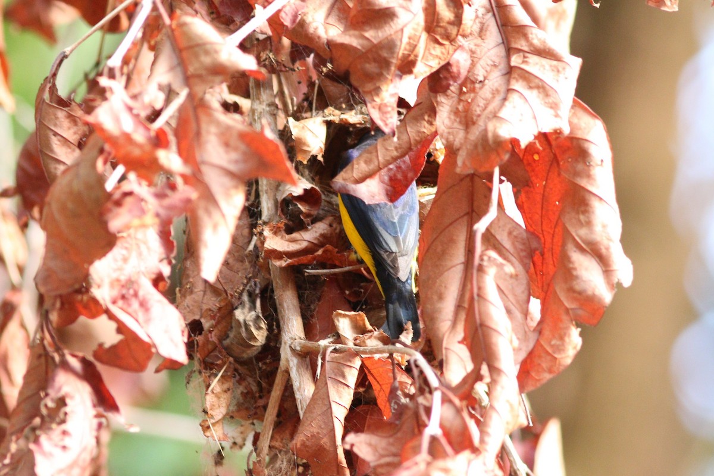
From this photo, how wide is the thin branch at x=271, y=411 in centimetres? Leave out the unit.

0.7

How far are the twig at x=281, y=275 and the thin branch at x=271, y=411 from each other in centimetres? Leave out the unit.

8.1

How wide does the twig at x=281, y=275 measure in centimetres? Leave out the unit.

1.2

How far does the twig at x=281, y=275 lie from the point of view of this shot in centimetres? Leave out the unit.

57.9

